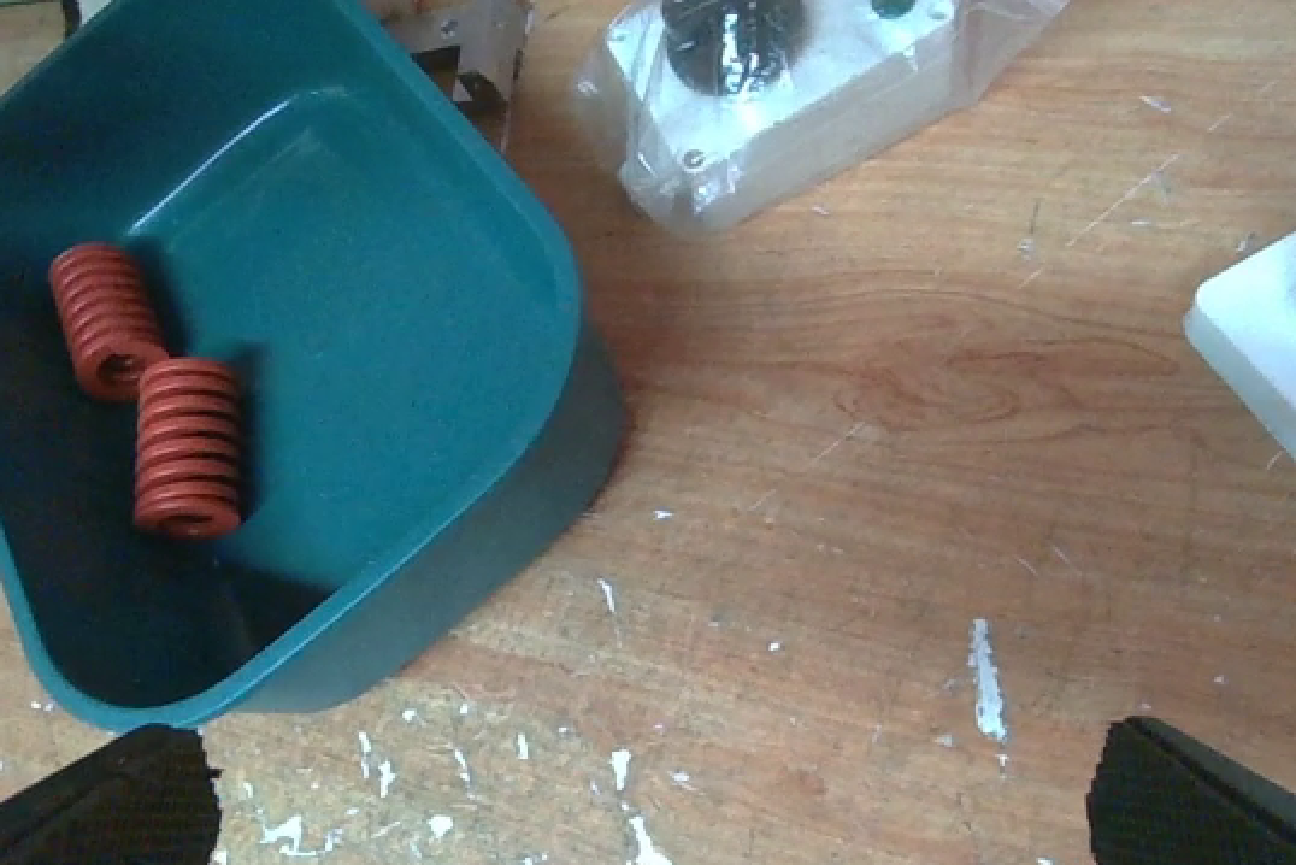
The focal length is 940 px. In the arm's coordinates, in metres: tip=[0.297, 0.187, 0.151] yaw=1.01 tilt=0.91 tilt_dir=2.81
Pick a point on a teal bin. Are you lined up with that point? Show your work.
Teal bin: at (331, 237)
Going straight down, the gripper lands at: (828, 815)
Offset right in the image ≈ -0.159 m
Offset up in the image ≈ 0.189 m
Image right, in the arm's axes = (cos(yaw), sin(yaw)) = (cos(1.01), sin(1.01)) = (0.532, 0.847)
Image up, in the arm's axes = (-sin(yaw), cos(yaw)) = (-0.847, 0.532)
Move = offset right * image right + offset up * image up = -0.159 * (0.532, 0.847) + 0.189 * (-0.847, 0.532) = (-0.245, -0.034) m
New position = tip + move = (0.297, 0.187) + (-0.245, -0.034) = (0.052, 0.153) m
Length of the move = sqrt((-0.245)^2 + (-0.034)^2) = 0.247 m
Lined up (within 0.02 m)? 0.247 >= 0.02, so no
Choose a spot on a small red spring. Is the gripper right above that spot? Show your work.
Small red spring: at (107, 316)
Going straight down, the gripper lands at: (828, 815)
Offset right in the image ≈ -0.225 m
Offset up in the image ≈ 0.155 m
Image right, in the arm's axes = (cos(yaw), sin(yaw)) = (cos(1.01), sin(1.01)) = (0.532, 0.847)
Image up, in the arm's axes = (-sin(yaw), cos(yaw)) = (-0.847, 0.532)
Move = offset right * image right + offset up * image up = -0.225 * (0.532, 0.847) + 0.155 * (-0.847, 0.532) = (-0.251, -0.108) m
New position = tip + move = (0.297, 0.187) + (-0.251, -0.108) = (0.046, 0.079) m
Length of the move = sqrt((-0.251)^2 + (-0.108)^2) = 0.273 m
Lined up (within 0.02 m)? 0.273 >= 0.02, so no
